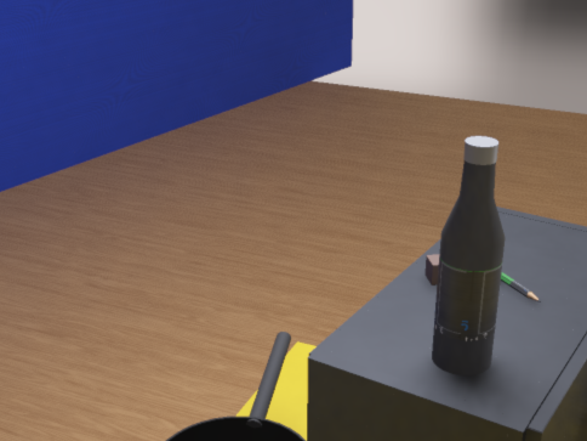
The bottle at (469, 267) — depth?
0.80 m
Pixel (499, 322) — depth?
0.94 m
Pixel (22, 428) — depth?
2.42 m
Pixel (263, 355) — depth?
2.75 m
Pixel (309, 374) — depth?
0.88 m
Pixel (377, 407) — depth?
0.85 m
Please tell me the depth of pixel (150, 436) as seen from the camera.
2.38 m
